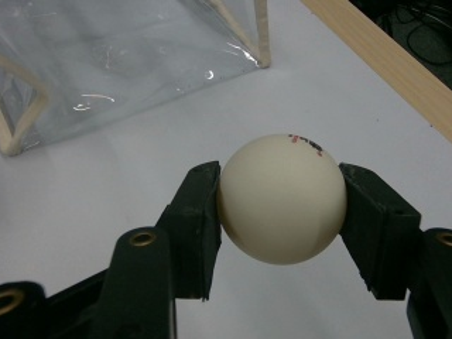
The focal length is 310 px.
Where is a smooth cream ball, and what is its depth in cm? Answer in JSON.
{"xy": [281, 187], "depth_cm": 7.8}
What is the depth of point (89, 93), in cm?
27.4
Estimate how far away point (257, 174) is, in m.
0.080
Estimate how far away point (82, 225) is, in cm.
21.9
